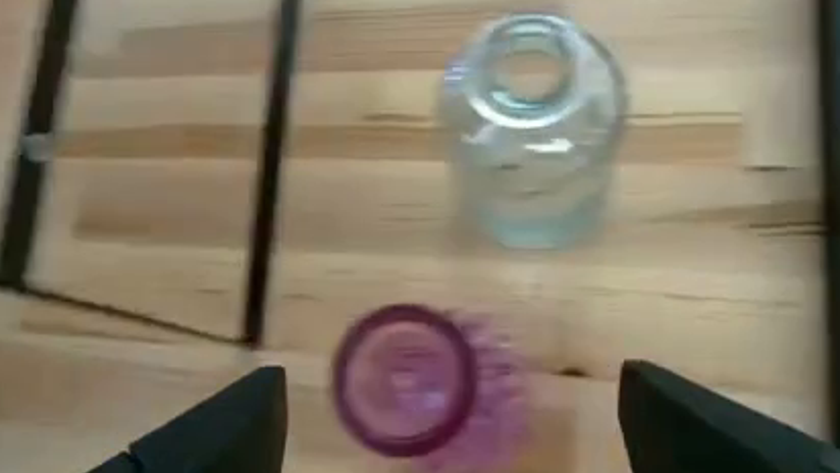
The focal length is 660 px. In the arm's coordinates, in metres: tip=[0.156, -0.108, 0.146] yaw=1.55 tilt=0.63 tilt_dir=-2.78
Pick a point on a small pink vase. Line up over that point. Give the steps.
Small pink vase: at (421, 384)
Spot straight below the gripper: (499, 403)
Offset right in the picture ≈ -0.018 m
Offset up in the picture ≈ 0.005 m
Picture right, in the arm's axes = (cos(yaw), sin(yaw)) = (cos(1.55), sin(1.55)) = (0.021, 1.000)
Picture up, in the arm's axes = (-sin(yaw), cos(yaw)) = (-1.000, 0.021)
Move = offset right × picture right + offset up × picture up = -0.018 × (0.021, 1.000) + 0.005 × (-1.000, 0.021) = (-0.005, -0.018) m
New position = tip + move = (0.156, -0.108) + (-0.005, -0.018) = (0.151, -0.126) m
Length of the move = √((-0.005)² + (-0.018)²) = 0.019 m
Already lined up (within 0.02 m)? 0.019 < 0.02, so yes
